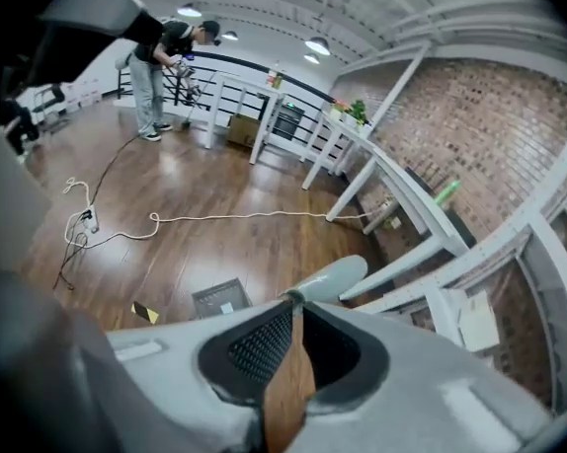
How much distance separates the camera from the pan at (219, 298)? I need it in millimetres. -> Around 653 mm
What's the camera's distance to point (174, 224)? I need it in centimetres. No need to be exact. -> Around 78 cm
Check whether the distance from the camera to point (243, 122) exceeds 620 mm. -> Yes
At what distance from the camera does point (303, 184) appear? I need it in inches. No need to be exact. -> Around 61 in
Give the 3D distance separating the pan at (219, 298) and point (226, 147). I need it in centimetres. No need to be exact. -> Around 157 cm
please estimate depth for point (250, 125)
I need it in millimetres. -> Around 1554 mm
